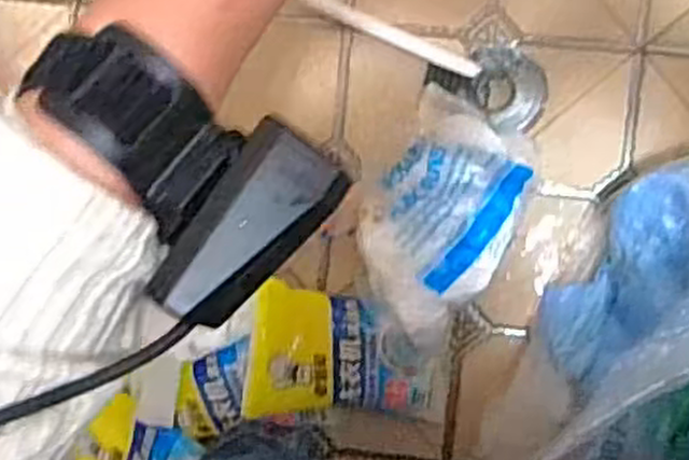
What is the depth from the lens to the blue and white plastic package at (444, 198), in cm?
59.4
